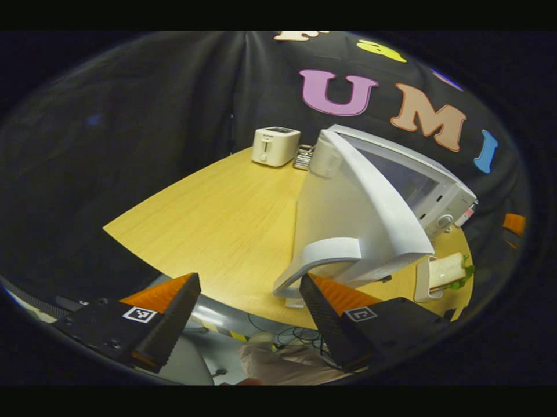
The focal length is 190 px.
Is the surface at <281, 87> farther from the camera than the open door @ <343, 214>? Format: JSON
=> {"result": true}
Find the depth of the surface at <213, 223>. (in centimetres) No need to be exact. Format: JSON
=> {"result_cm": 37}
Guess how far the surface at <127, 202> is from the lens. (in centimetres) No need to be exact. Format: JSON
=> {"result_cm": 47}
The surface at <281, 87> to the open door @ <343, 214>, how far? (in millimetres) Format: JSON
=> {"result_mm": 769}
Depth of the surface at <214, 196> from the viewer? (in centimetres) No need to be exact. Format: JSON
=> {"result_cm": 45}
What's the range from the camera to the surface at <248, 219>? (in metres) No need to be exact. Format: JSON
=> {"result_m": 0.41}
